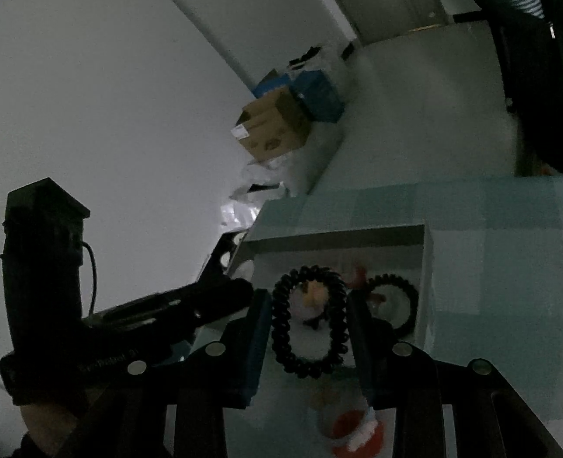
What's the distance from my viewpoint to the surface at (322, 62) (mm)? That's 1175 mm.
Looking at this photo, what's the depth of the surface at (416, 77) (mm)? 1108 mm or so.
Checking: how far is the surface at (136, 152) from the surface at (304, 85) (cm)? About 77.9 cm apart.
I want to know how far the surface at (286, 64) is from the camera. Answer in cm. About 138.3 cm.
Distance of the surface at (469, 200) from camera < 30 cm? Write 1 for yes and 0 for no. 1
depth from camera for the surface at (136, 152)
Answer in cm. About 86.8 cm from the camera.
